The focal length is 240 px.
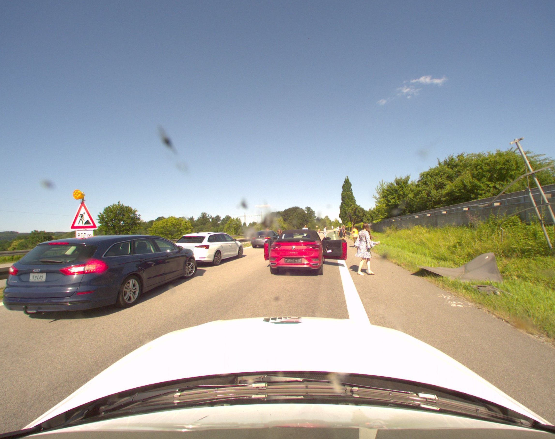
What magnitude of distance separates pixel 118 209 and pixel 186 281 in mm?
36830

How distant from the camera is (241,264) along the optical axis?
34.1 ft

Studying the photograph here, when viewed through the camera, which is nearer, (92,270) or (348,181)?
(92,270)

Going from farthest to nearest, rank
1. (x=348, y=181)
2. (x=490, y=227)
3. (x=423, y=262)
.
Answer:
(x=348, y=181) > (x=490, y=227) > (x=423, y=262)

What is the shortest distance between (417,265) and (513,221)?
6.04 meters

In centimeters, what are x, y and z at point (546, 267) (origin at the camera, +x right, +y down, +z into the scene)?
(739, 130, 637)

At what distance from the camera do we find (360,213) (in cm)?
5094

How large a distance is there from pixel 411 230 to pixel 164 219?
1664 inches

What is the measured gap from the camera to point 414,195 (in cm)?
2046

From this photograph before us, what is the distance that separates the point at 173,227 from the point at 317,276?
46.3m

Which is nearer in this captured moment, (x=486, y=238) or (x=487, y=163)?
(x=486, y=238)

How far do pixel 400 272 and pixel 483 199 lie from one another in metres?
8.37

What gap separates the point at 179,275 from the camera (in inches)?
282

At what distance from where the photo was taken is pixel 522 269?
686 centimetres

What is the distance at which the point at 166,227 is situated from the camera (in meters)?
45.4

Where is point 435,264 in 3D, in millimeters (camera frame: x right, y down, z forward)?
(6356, 1795, 9359)

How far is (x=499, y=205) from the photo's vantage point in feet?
34.5

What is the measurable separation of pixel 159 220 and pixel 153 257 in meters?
45.6

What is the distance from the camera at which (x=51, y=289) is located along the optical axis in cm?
385

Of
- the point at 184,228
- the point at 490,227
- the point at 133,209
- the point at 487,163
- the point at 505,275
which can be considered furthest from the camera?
the point at 184,228

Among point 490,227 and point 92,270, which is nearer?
point 92,270

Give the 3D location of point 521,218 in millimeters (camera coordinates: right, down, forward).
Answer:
(10119, -14, 9693)

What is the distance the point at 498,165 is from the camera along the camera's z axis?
1328cm
